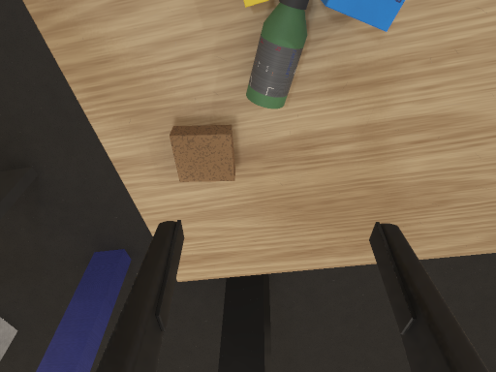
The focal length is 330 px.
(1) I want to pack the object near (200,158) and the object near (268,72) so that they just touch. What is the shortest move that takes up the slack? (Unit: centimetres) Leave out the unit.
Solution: 5.9
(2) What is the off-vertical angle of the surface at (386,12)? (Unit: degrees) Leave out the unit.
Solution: 90
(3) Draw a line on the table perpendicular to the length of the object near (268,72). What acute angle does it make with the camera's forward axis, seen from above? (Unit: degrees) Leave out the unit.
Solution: 77
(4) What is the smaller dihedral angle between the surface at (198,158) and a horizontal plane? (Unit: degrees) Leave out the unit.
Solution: 0
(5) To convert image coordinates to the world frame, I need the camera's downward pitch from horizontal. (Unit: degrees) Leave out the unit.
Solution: 50
